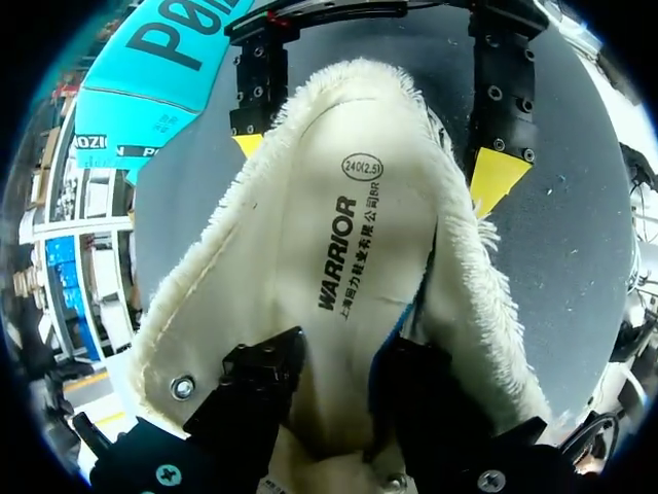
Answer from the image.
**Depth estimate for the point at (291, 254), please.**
~98 mm

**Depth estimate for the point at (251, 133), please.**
~79 mm

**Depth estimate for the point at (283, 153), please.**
~75 mm

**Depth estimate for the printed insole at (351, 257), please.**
~89 mm

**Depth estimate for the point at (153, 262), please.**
~246 mm

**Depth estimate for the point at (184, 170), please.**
~179 mm

